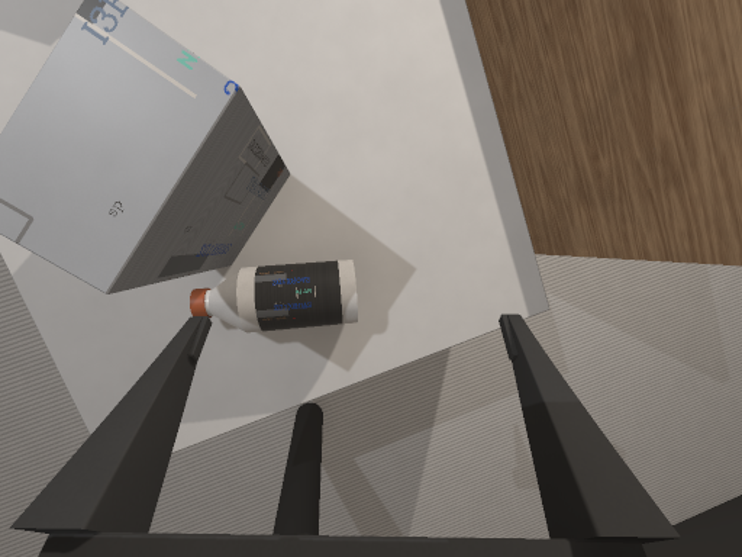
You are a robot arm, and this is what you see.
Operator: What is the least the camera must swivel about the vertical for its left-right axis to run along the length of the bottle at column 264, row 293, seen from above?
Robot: 4°
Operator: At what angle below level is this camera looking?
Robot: 81°
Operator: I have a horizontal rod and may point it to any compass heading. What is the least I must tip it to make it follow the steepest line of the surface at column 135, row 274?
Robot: 90°
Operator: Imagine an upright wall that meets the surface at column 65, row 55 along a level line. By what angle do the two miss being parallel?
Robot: 90°
